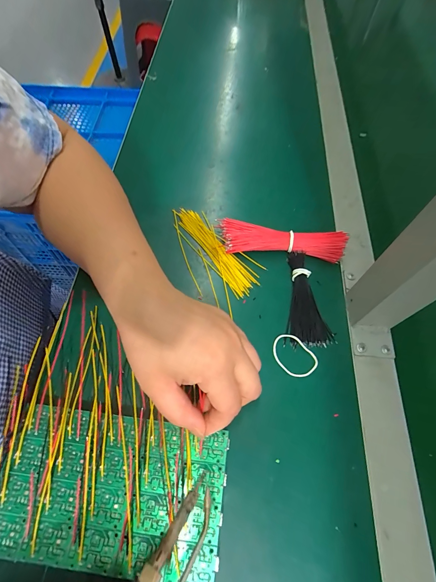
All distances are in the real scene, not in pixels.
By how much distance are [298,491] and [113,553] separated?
0.145 meters

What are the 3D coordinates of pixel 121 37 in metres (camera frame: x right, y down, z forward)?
(-0.562, -1.446, 1.713)

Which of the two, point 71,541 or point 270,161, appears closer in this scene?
point 71,541

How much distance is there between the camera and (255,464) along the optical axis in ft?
0.700

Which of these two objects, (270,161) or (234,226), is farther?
(270,161)

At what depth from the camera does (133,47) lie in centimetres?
155.3

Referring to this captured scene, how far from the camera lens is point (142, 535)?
17.6cm

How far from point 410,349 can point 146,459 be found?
0.673 meters

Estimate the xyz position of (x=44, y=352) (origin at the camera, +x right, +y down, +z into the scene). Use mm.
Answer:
(-157, 57, 236)

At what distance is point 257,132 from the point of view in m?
1.139

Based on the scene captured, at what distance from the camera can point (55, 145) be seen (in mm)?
258

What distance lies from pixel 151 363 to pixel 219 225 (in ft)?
0.654

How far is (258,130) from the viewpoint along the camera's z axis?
1.129 metres

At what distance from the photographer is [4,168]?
0.229 metres

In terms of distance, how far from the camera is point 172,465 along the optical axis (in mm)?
198

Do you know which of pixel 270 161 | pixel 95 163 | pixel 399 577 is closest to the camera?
pixel 399 577

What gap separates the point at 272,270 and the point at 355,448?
188 millimetres

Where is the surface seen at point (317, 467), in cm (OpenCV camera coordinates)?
(8.3, 14.8, 20.9)

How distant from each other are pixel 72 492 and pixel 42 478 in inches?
1.06

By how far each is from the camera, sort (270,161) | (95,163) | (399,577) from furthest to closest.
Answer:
(270,161), (95,163), (399,577)

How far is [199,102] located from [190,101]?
0.073 m

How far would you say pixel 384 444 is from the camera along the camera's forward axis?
216 mm

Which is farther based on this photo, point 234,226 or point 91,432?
point 234,226
